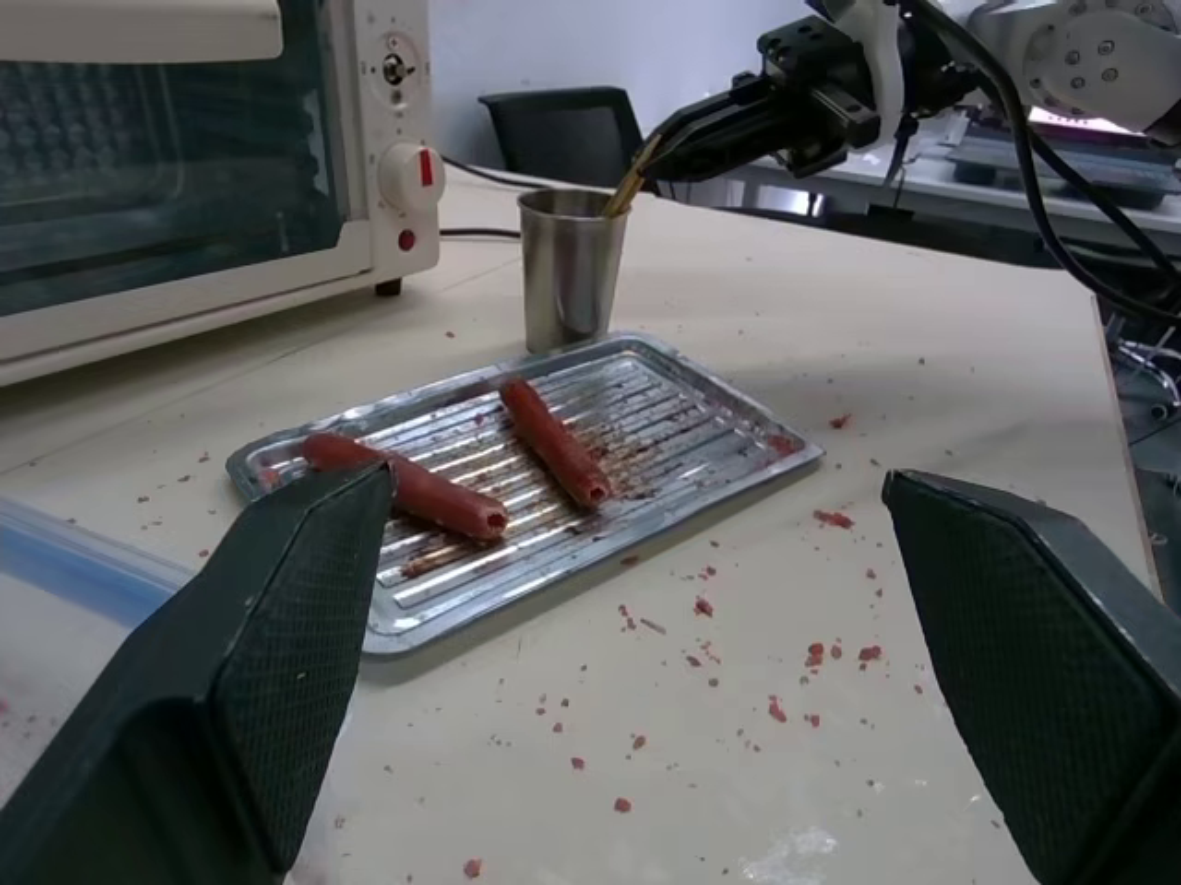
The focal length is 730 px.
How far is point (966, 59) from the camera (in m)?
0.33
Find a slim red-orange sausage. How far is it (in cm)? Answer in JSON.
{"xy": [429, 496], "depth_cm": 26.3}
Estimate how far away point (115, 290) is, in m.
0.32
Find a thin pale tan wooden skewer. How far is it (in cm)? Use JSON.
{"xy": [620, 201], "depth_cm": 37.3}
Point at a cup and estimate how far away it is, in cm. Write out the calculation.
Location: (572, 247)
Opposite edges: (572, 191), (580, 340)
Apparent size = sqrt((580 - 572)^2 + (340 - 191)^2) = 149 px
Physical size: about 8.3 cm
Depth = focal length * physical size / apparent size = 730 * 8.3 / 149 = 40.7 cm
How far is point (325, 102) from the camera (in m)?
0.37
